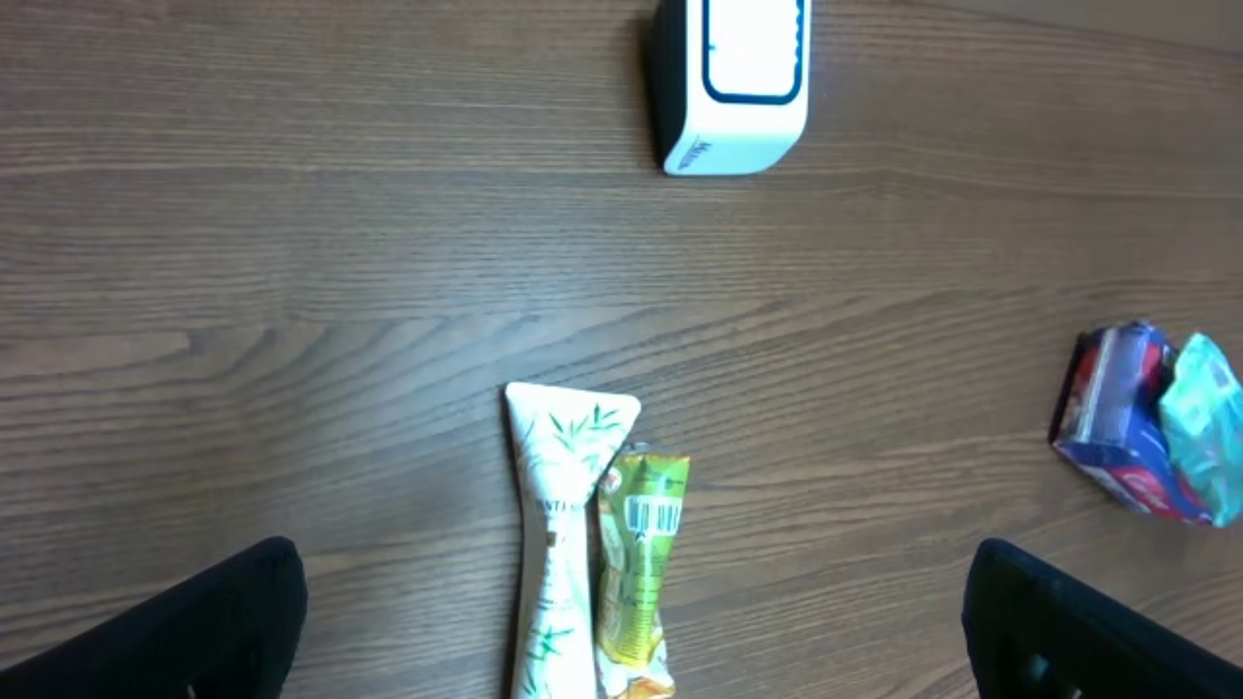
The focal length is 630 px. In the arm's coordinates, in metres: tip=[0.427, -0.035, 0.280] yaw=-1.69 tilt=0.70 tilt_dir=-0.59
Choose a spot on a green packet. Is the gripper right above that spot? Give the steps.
Green packet: pixel (645, 476)
Going straight down, the gripper lands at: (444, 482)
Error right in the picture ≈ 0.098 m
Error up in the picture ≈ 0.005 m
Picture right, in the arm's axes = (cos(yaw), sin(yaw)) = (cos(-1.69), sin(-1.69)) = (-0.119, -0.993)
Picture up, in the arm's axes = (-sin(yaw), cos(yaw)) = (0.993, -0.119)
Move = error right * picture right + error up * picture up = 0.098 * (-0.119, -0.993) + 0.005 * (0.993, -0.119) = (-0.007, -0.098) m
New position = tip + move = (0.427, -0.035) + (-0.007, -0.098) = (0.420, -0.133) m
Distance to move = sqrt((-0.007)^2 + (-0.098)^2) = 0.098 m
Lined up (within 0.02 m)? 0.098 >= 0.02, so no
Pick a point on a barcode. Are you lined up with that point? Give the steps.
Barcode: pixel (653, 513)
Going straight down, the gripper lands at: (444, 482)
Error right in the picture ≈ 0.101 m
Error up in the picture ≈ -0.014 m
Picture right, in the arm's axes = (cos(yaw), sin(yaw)) = (cos(-1.69), sin(-1.69)) = (-0.119, -0.993)
Picture up, in the arm's axes = (-sin(yaw), cos(yaw)) = (0.993, -0.119)
Move = error right * picture right + error up * picture up = 0.101 * (-0.119, -0.993) + (-0.014) * (0.993, -0.119) = (-0.026, -0.099) m
New position = tip + move = (0.427, -0.035) + (-0.026, -0.099) = (0.401, -0.134) m
Distance to move = sqrt((-0.026)^2 + (-0.099)^2) = 0.102 m
Lined up (within 0.02 m)? 0.102 >= 0.02, so no
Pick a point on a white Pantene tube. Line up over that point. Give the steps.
White Pantene tube: pixel (571, 426)
Going straight down, the gripper lands at: (444, 482)
Error right in the picture ≈ 0.066 m
Error up in the picture ≈ 0.032 m
Picture right, in the arm's axes = (cos(yaw), sin(yaw)) = (cos(-1.69), sin(-1.69)) = (-0.119, -0.993)
Picture up, in the arm's axes = (-sin(yaw), cos(yaw)) = (0.993, -0.119)
Move = error right * picture right + error up * picture up = 0.066 * (-0.119, -0.993) + 0.032 * (0.993, -0.119) = (0.024, -0.069) m
New position = tip + move = (0.427, -0.035) + (0.024, -0.069) = (0.451, -0.104) m
Distance to move = sqrt(0.024^2 + (-0.069)^2) = 0.073 m
Lined up before moving (within 0.02 m)? 0.073 >= 0.02, so no
